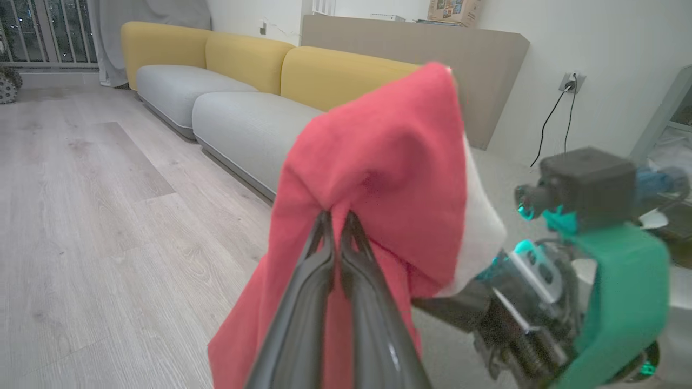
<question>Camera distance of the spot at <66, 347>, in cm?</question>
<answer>It's roughly 57.4 centimeters from the lens.</answer>
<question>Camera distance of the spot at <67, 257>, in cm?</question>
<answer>It's roughly 79.4 centimeters from the lens.</answer>
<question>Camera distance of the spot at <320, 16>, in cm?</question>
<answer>It's roughly 191.8 centimeters from the lens.</answer>
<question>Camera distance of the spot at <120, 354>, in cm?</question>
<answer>It's roughly 58.6 centimeters from the lens.</answer>
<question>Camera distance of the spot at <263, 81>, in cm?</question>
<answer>It's roughly 197.6 centimeters from the lens.</answer>
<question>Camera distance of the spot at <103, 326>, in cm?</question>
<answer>It's roughly 63.3 centimeters from the lens.</answer>
